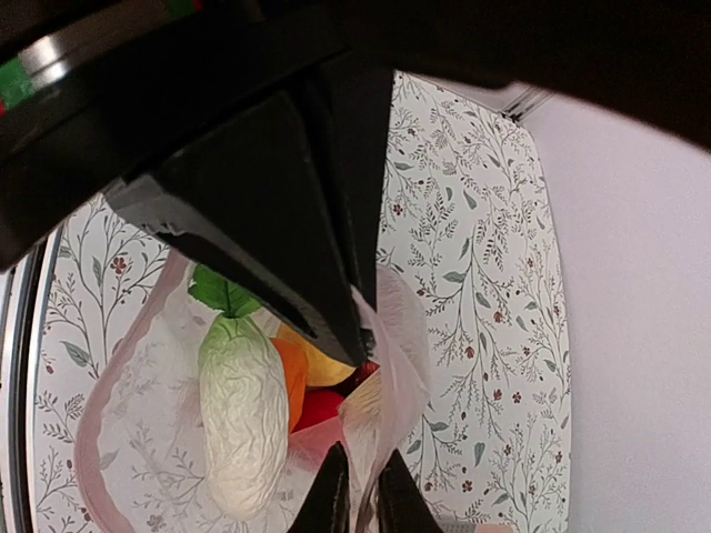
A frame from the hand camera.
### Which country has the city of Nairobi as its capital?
Nairobi is the capital of Kenya.

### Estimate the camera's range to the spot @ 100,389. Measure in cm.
Depth: 26.7 cm.

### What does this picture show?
A dark gripper reaches over an open, translucent pinkish bag holding colorful produce-like items, on a white surface with a botanical print.

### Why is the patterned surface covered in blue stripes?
It isn't striped; it has a pattern of leafy stems and small reddish flowers on a white background.

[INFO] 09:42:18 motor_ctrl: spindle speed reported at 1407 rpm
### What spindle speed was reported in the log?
1407 rpm

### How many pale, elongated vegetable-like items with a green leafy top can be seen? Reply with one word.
One

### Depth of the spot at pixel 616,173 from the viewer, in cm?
50.9 cm, roughly.

